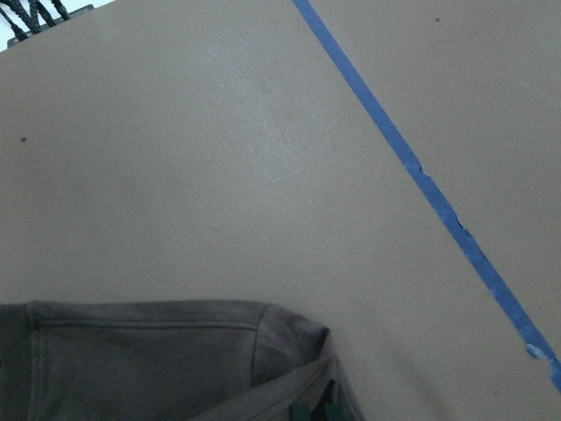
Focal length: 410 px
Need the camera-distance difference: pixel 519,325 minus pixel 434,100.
-1.8 inches
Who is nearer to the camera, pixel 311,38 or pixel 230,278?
Pixel 230,278
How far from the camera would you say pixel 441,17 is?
11.4 inches
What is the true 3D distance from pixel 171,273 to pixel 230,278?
1.4 inches
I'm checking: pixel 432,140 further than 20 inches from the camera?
No
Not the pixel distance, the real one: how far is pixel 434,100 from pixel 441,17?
2.8 inches
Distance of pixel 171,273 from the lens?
9.5 inches
